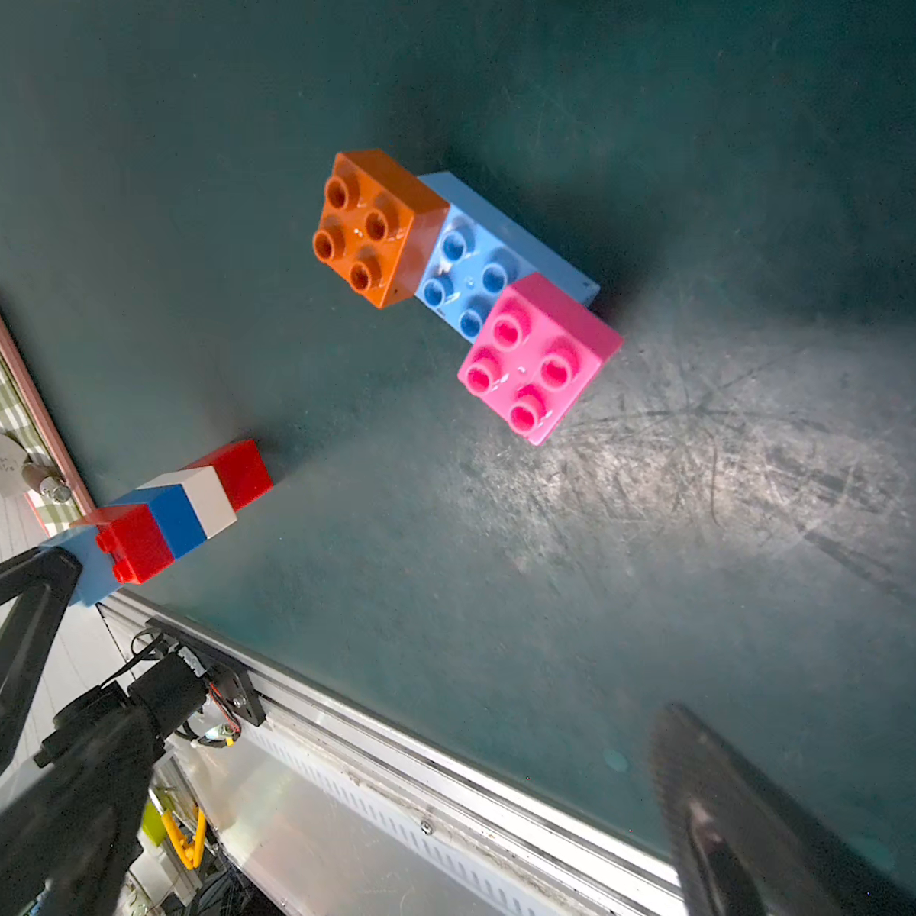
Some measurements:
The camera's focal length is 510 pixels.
Horizontal move in the image needed to bring the pink square brick seen at (540, 357) to the orange square brick seen at (377, 226): left.
best vertical move in the frame to get closer to the pink square brick seen at (540, 357): up
